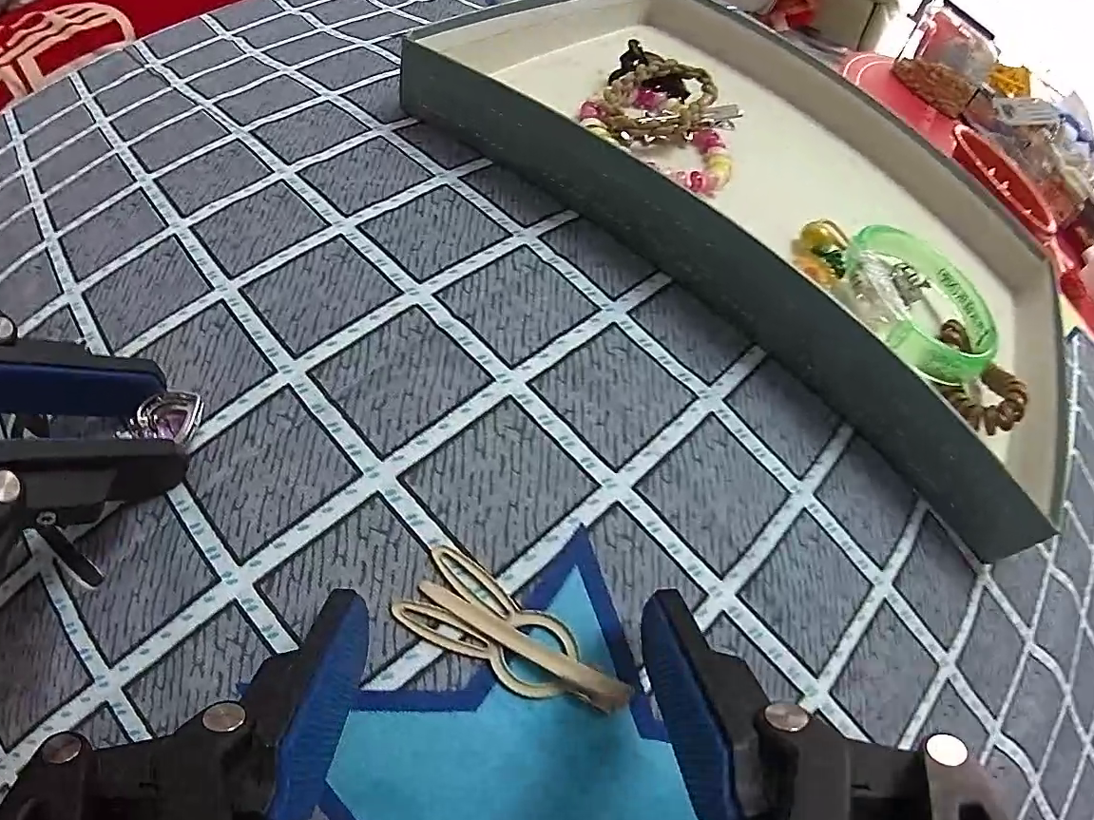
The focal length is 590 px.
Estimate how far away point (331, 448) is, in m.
0.14
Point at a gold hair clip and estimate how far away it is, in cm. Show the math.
Pixel: (468, 616)
Endpoints: (495, 675), (538, 611)
Apparent span = √((538 − 495)² + (675 − 611)²) = 77 px
True span ≈ 1.8 cm
Depth = focal length × true span / apparent span = 590 × 1.8 / 77 = 13.8 cm
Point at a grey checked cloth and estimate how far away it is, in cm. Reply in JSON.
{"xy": [230, 204], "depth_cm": 17.3}
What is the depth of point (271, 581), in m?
0.12
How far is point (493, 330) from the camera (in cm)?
16.2
